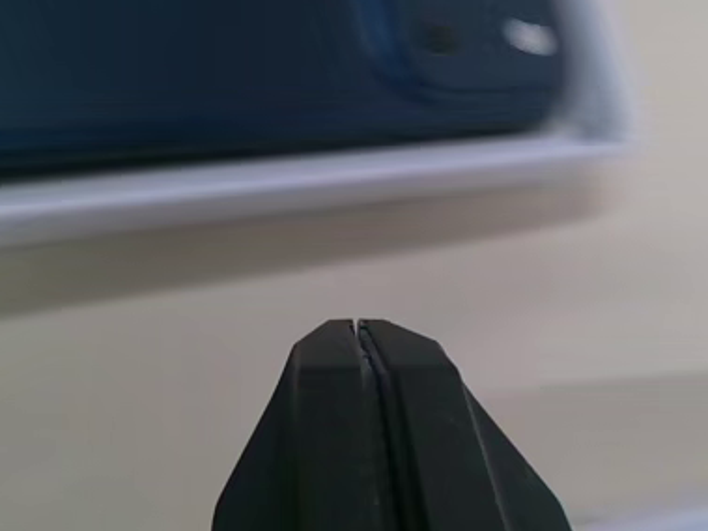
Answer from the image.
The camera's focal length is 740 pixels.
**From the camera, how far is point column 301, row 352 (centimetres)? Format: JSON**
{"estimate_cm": 7.9}

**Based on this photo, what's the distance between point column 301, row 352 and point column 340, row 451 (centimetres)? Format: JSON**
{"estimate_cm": 1.5}

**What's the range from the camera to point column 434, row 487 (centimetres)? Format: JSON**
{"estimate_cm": 6.4}

